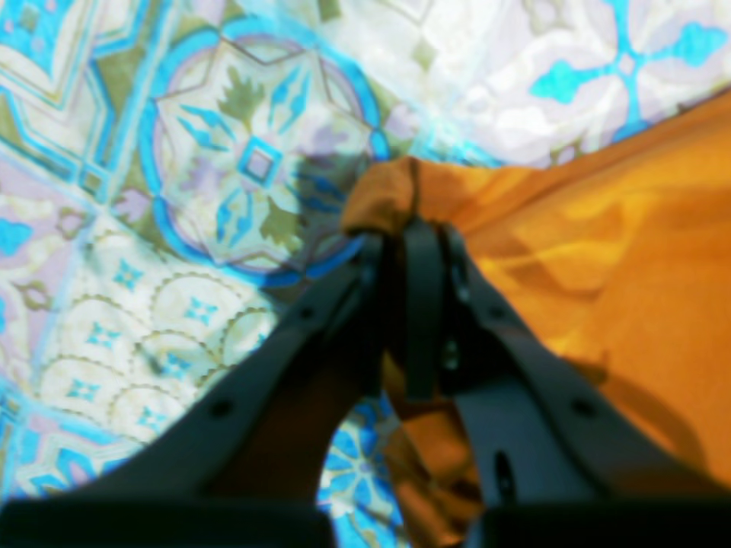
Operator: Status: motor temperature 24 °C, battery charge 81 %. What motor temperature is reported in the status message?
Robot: The reported motor temperature is 24 °C.
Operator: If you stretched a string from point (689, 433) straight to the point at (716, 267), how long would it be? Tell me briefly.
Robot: Close to 6.7 cm.
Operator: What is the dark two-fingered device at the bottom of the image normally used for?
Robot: Grasping and holding objects.
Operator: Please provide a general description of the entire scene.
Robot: Dark gripper fingers extend from the bottom of the image and meet at the edge of a piece of orange fabric. The fabric lies on the right, over a surface decorated with a tile-like pattern in blue, white and pale purple. The image is somewhat blurred.
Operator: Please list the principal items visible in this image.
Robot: Gripper fingers, plain fabric, patterned surface.
